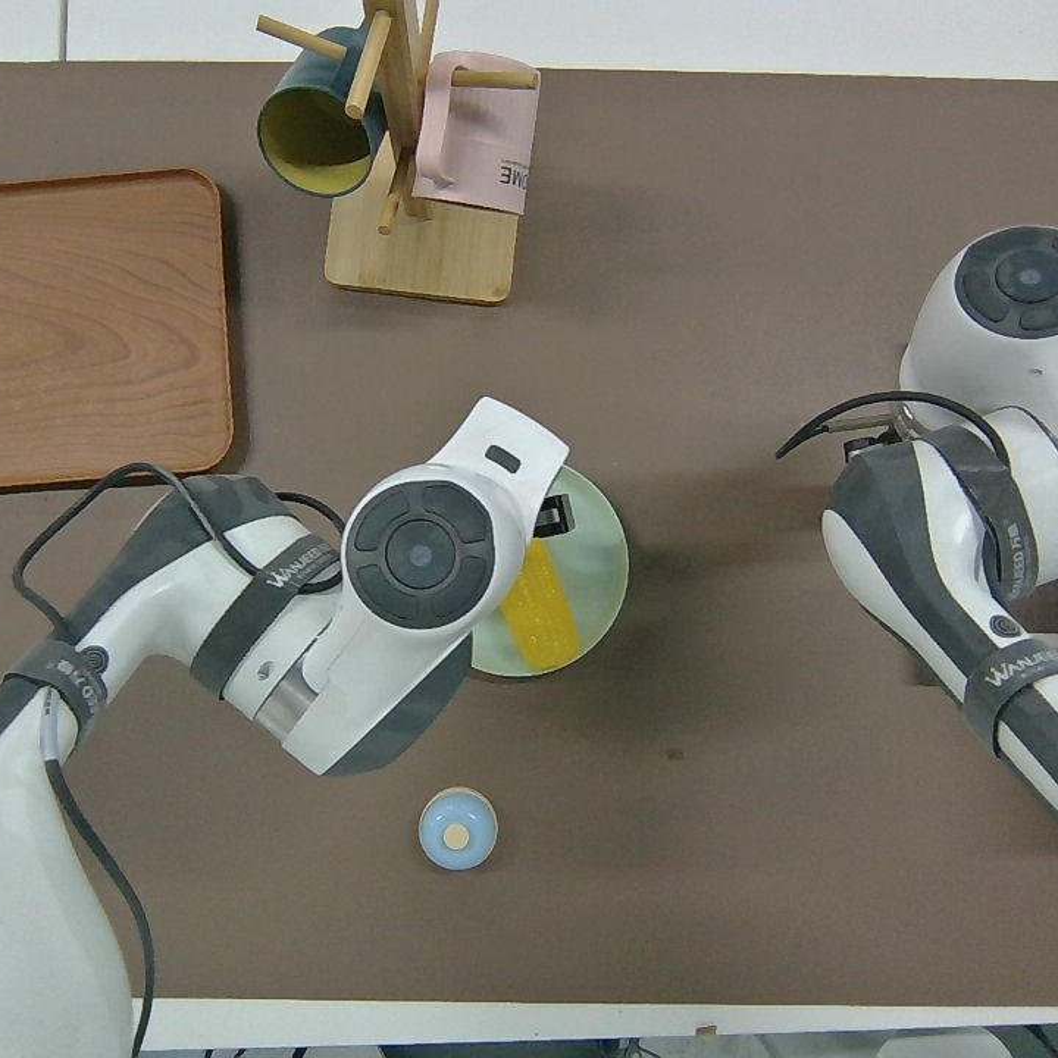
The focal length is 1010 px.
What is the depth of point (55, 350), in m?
0.853
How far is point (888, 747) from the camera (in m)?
0.841
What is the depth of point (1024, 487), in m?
0.500
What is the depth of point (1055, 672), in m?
0.447
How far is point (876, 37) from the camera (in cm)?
89.1
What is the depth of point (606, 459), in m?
0.855
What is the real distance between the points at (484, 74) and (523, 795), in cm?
54.9
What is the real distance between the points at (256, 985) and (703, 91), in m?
0.845
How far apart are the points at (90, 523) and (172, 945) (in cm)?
35.3
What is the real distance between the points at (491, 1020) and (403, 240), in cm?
65.4
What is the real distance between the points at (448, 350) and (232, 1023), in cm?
58.4
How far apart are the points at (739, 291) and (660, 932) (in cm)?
54.4
